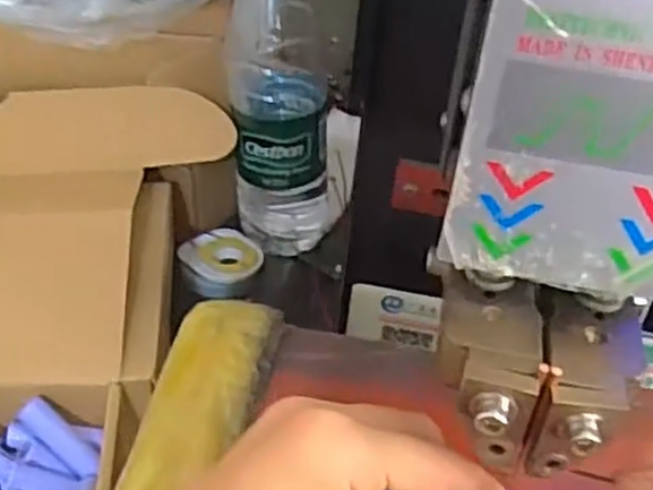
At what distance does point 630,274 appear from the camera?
0.212 meters

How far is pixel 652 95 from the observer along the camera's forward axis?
0.183 meters

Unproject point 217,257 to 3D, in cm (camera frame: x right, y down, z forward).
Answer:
(-7.6, 0.9, 56.3)

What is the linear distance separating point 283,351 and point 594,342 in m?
0.150

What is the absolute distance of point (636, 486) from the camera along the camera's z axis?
0.251 m

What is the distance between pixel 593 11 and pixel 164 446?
0.719 feet

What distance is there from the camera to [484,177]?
0.668 feet

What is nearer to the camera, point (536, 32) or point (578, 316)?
point (536, 32)

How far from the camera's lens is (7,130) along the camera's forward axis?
0.547m

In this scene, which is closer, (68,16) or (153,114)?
(68,16)

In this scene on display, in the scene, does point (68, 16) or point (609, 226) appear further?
point (68, 16)

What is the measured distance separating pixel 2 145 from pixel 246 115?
171 mm

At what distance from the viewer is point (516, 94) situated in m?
0.189

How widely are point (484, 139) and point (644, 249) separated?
0.052 m

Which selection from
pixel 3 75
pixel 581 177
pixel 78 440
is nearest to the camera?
pixel 581 177

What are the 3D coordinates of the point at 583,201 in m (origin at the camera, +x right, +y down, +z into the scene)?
(0.065, -0.011, 0.203)

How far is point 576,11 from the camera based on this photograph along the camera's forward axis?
6.87 inches

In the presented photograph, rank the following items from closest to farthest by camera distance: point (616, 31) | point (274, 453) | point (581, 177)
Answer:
point (616, 31)
point (581, 177)
point (274, 453)

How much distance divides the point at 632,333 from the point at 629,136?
0.070 m

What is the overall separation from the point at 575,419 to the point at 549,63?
0.096m

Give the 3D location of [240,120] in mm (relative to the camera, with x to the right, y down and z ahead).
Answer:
(-56, -81, 523)

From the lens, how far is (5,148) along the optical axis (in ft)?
1.793

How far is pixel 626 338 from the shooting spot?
0.233 metres
